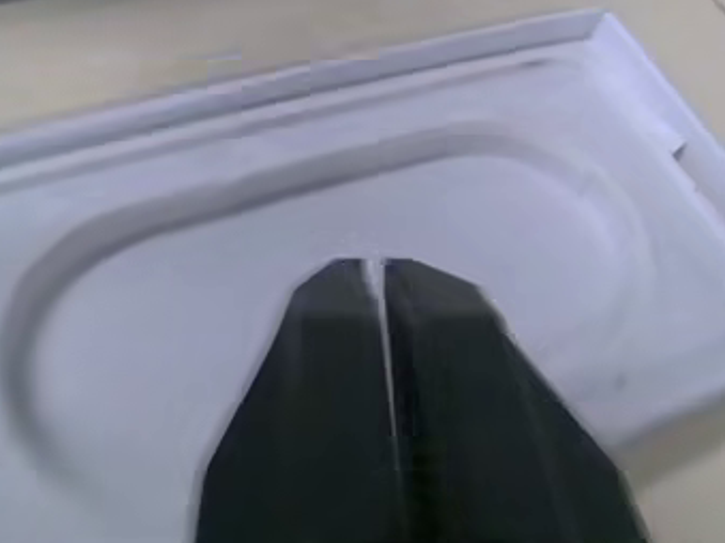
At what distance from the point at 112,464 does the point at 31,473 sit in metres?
0.013

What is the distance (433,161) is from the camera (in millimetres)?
194

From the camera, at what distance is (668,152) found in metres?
0.212

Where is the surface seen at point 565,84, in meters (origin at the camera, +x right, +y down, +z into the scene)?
(0.051, -0.048, 0.216)

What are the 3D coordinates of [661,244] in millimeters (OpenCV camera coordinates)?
(68, -6, 197)

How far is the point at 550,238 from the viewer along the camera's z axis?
7.54 inches

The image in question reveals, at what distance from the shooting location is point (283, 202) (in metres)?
0.178

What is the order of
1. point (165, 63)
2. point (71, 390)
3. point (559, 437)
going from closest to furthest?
point (559, 437) < point (71, 390) < point (165, 63)

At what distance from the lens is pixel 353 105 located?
0.194 m

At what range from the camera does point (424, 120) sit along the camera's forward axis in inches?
7.72

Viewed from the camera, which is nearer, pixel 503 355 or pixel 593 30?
pixel 503 355

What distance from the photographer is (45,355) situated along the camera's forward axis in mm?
145

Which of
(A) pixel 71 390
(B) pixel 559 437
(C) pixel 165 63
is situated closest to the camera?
(B) pixel 559 437

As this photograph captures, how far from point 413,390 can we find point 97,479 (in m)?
0.086

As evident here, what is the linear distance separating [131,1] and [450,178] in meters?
0.093

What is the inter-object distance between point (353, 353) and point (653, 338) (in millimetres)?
126

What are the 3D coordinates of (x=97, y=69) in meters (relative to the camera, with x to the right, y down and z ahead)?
(-0.062, -0.048, 0.192)

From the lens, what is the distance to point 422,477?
0.212ft

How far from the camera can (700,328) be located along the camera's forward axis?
188mm

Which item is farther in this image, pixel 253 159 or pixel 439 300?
pixel 253 159

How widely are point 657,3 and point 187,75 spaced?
143 millimetres
